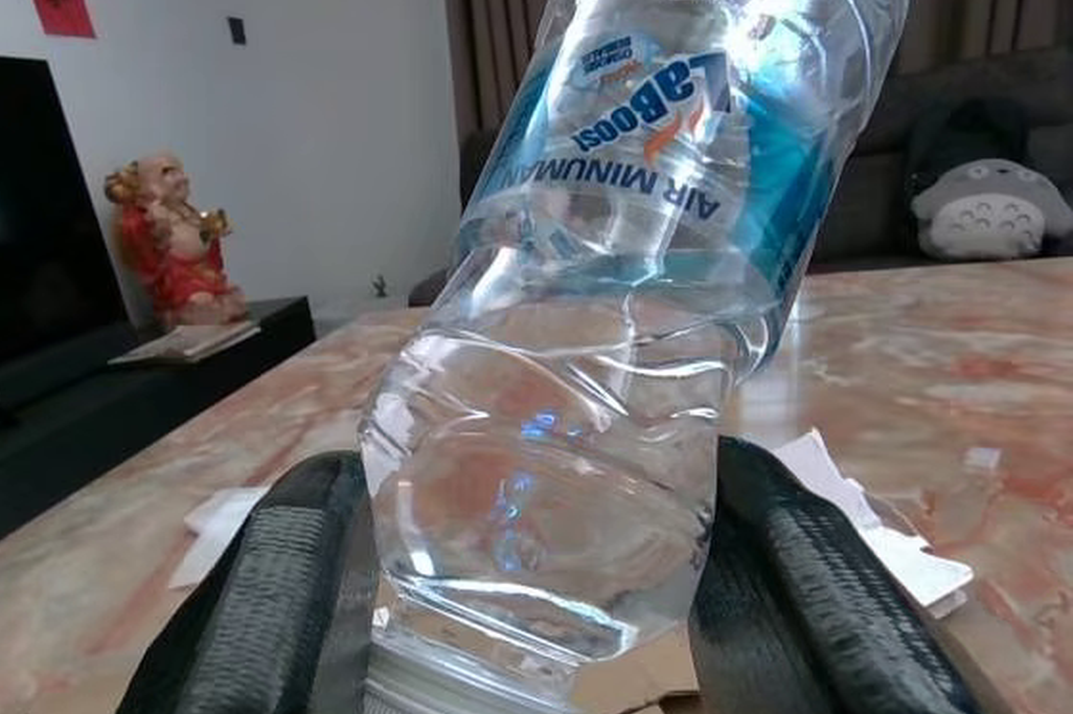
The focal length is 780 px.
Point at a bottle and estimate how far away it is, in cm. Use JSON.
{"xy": [696, 100], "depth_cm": 9.8}
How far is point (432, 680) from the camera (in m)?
0.09
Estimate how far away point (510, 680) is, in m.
0.09
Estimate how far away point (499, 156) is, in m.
0.11
